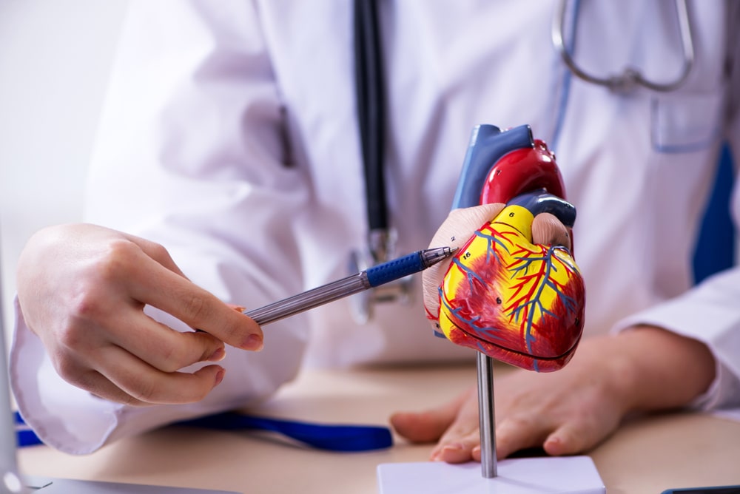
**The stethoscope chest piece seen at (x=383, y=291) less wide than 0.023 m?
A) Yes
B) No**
B)

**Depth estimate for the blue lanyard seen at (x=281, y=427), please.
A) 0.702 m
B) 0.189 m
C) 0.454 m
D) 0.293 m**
A)

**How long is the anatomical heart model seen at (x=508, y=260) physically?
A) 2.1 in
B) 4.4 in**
B)

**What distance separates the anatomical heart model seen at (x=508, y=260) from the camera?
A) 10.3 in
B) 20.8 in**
B)

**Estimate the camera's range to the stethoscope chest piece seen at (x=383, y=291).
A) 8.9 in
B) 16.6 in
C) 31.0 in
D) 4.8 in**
C)

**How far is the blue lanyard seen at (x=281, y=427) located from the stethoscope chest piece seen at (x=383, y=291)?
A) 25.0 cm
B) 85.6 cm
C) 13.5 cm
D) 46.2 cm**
C)

